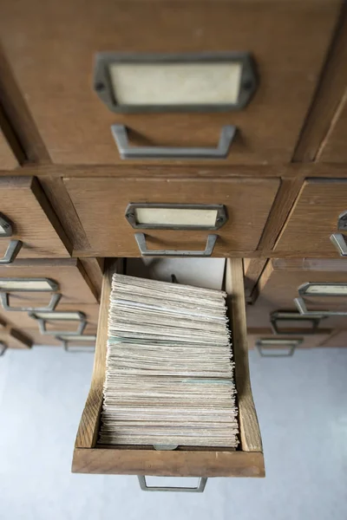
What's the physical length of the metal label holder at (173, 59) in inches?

3.5

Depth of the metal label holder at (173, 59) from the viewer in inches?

12.6

